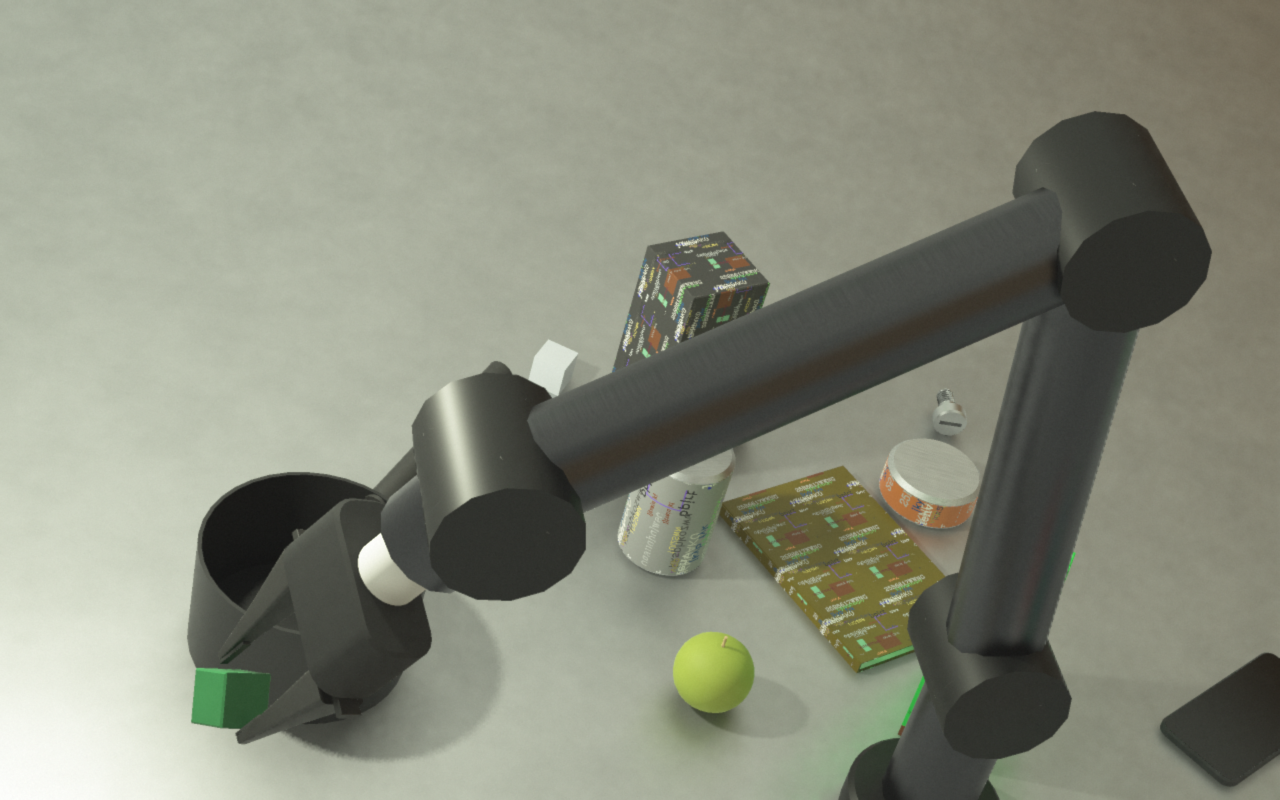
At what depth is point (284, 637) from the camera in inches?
67.22

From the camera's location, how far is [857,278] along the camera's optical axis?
1.425 metres

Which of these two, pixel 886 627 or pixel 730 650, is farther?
pixel 886 627

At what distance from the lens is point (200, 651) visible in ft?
5.811

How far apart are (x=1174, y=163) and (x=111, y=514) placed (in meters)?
1.301

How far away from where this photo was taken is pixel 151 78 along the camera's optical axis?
92.17 inches

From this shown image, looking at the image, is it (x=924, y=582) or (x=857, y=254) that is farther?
(x=857, y=254)

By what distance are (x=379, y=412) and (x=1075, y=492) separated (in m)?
0.698

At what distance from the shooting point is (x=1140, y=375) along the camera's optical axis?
2.335 m

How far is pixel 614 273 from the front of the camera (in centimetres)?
227.0

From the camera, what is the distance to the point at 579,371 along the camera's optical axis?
214.8cm

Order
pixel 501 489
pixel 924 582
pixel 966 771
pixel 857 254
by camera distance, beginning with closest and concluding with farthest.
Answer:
1. pixel 501 489
2. pixel 966 771
3. pixel 924 582
4. pixel 857 254

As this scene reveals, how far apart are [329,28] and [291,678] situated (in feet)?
3.098

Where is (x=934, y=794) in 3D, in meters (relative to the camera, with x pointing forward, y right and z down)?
(1.754, 0.213, 0.285)

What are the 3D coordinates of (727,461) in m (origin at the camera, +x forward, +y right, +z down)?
(1.927, 0.069, 0.049)

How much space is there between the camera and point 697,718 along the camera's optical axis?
186.1cm

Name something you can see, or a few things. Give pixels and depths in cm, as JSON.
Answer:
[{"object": "cube", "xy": [229, 697], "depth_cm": 158.1}, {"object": "can", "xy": [676, 517], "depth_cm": 192.7}]

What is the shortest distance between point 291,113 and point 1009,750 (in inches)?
40.23
